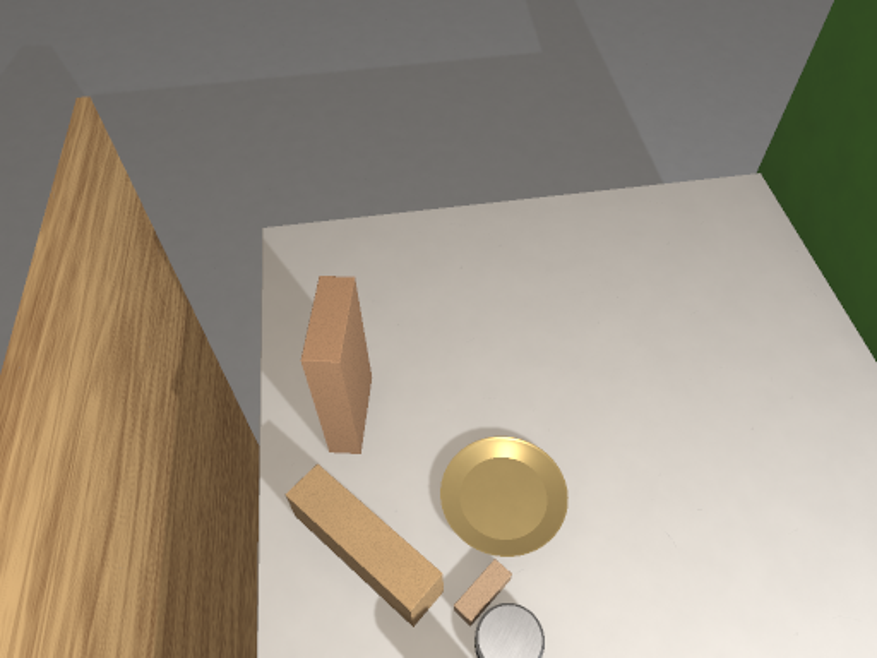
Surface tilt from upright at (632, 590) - 90 degrees
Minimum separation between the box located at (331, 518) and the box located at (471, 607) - 2.5 centimeters
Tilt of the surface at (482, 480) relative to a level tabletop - 0 degrees
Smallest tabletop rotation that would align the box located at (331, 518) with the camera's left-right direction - 41 degrees
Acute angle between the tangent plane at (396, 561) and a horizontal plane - 0 degrees
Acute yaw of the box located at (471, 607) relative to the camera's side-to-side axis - 47 degrees
